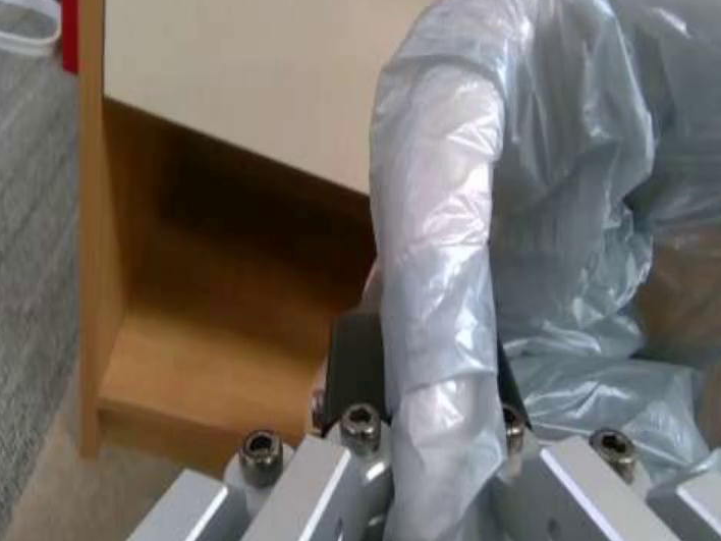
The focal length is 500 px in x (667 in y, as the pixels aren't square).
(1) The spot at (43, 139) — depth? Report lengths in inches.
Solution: 25.7 inches.
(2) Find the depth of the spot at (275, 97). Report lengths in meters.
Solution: 0.277 meters.
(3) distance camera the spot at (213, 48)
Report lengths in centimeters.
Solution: 26.3 centimeters.
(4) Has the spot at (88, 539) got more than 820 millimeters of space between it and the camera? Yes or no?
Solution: No.
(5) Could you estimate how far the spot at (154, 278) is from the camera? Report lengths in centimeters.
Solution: 48.5 centimeters.
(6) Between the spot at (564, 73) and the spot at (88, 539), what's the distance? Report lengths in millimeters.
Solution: 423 millimeters.
